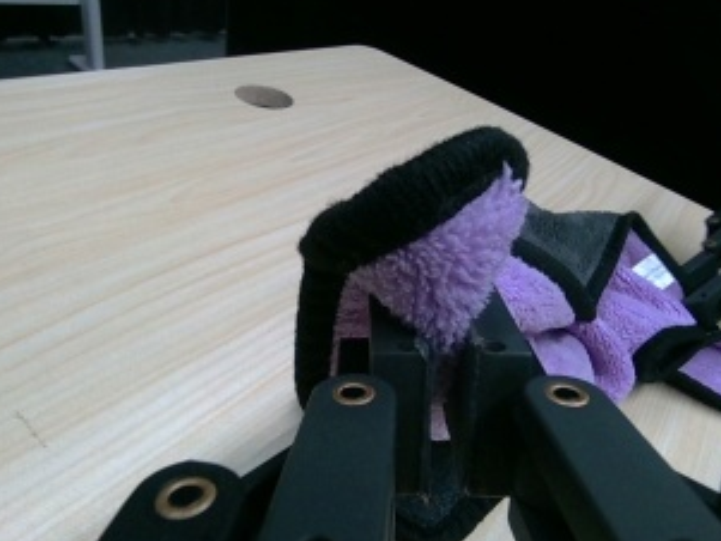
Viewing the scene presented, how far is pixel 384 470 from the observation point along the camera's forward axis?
0.057 meters

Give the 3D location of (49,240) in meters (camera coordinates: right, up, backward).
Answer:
(-0.150, 0.014, -0.256)

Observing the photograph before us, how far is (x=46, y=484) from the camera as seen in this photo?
0.168 metres

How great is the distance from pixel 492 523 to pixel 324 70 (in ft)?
1.529

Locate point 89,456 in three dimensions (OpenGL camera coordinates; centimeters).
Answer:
(-9.2, -6.3, -17.9)

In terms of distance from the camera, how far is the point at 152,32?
2371mm

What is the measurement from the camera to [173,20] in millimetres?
2391

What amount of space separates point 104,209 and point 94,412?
132mm

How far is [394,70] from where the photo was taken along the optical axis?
59.3cm

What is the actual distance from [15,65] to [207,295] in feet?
7.023

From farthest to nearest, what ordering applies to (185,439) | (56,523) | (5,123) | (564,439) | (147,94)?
(147,94)
(5,123)
(185,439)
(56,523)
(564,439)

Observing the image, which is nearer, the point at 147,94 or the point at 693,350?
the point at 693,350

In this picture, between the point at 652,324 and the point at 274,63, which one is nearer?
the point at 652,324

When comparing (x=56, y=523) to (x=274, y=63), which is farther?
(x=274, y=63)

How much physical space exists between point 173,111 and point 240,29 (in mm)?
1310

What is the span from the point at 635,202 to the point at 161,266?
1.329 ft

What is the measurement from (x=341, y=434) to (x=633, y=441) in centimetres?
3.5

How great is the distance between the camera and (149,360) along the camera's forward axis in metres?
0.214

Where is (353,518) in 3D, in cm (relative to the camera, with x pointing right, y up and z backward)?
(-0.1, -2.4, -5.0)

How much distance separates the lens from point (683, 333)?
264mm

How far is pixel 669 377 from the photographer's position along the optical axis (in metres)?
0.268

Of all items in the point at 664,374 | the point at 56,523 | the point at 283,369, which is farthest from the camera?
the point at 664,374

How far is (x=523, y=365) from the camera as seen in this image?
76mm
